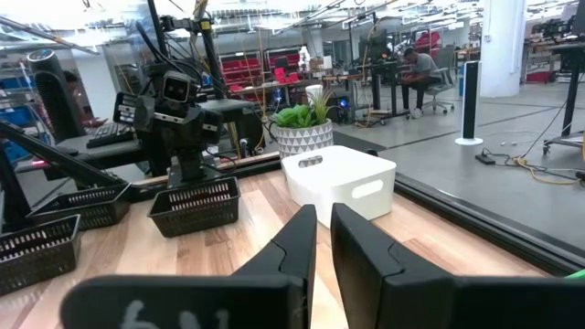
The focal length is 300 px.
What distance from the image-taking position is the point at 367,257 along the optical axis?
0.227 feet

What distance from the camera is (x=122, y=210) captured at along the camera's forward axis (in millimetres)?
651

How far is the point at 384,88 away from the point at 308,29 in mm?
1416

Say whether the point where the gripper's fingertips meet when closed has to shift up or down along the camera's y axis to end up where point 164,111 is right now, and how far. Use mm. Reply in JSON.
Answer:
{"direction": "up", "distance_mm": 118}

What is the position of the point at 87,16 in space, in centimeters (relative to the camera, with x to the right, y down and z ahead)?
(-270.2, -193.0, 379.0)

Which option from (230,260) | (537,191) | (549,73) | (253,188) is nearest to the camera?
(230,260)

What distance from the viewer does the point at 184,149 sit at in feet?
2.287

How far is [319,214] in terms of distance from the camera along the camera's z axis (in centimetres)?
49.2

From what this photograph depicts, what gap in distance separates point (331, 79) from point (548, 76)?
3254 millimetres

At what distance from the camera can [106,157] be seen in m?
1.150

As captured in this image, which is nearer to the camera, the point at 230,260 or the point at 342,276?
the point at 342,276

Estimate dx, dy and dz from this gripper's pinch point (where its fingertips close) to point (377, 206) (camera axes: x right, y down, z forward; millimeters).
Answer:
(124, 49, 380)

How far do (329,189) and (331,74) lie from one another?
160.60 inches

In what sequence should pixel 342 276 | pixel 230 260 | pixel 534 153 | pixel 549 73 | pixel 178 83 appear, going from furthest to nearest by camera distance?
pixel 549 73 > pixel 534 153 > pixel 178 83 > pixel 230 260 > pixel 342 276

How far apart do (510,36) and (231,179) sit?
16.018ft

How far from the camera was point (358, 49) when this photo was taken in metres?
4.468

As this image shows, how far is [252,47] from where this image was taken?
4130 millimetres

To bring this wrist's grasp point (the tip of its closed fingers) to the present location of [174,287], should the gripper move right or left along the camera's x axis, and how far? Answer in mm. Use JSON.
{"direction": "left", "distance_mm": 25}

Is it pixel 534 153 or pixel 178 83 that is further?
pixel 534 153

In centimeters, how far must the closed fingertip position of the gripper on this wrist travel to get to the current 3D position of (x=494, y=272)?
33.8

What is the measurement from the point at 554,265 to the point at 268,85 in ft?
12.824

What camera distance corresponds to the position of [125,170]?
119.4cm

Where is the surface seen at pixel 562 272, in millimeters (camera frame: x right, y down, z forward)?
(286, 115, 315)

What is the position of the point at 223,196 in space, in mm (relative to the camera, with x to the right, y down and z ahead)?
(-151, 63, 618)

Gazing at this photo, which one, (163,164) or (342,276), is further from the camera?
(163,164)

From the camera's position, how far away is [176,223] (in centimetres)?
52.3

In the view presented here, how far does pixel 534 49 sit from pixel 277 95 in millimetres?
3817
